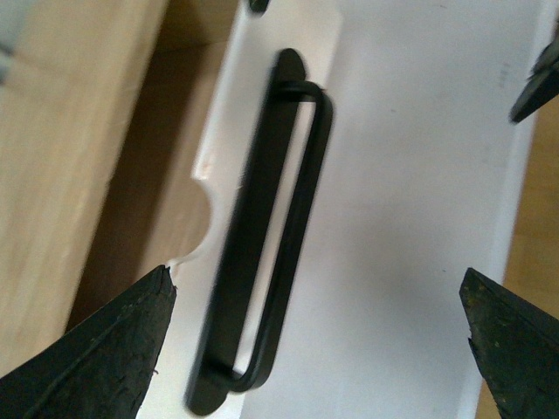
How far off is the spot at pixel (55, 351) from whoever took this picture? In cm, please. The camera is 6.6 centimeters from the spot at pixel (55, 351).
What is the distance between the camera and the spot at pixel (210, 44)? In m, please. 0.352 meters from the camera.
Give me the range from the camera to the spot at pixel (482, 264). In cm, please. Somewhere near 26.6 centimeters.
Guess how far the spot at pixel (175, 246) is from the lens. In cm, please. About 30.5 centimeters from the camera.
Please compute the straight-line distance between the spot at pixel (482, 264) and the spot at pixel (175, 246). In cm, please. Just about 25.0 centimeters.
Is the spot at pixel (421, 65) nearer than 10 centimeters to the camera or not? no
